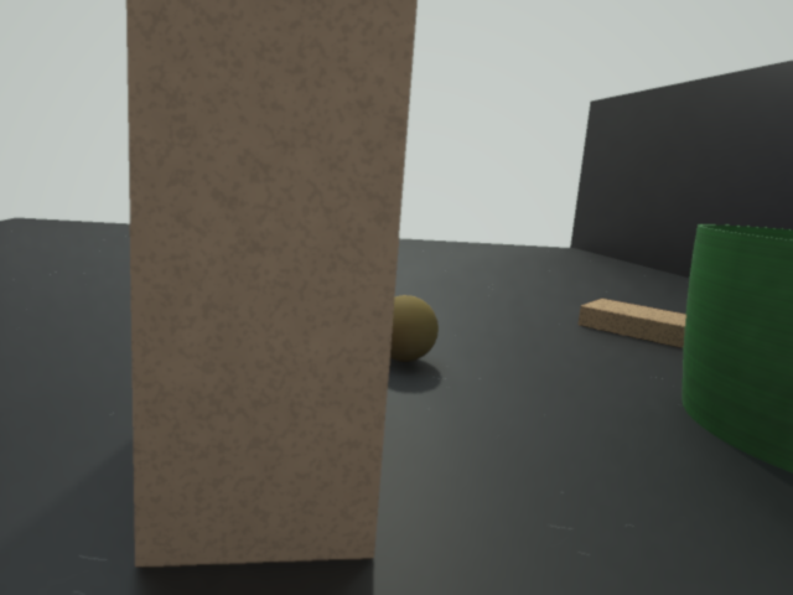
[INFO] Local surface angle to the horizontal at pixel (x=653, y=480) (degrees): 0
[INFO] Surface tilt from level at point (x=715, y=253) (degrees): 89
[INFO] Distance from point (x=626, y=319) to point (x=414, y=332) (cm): 23
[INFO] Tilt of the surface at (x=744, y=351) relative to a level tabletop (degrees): 85
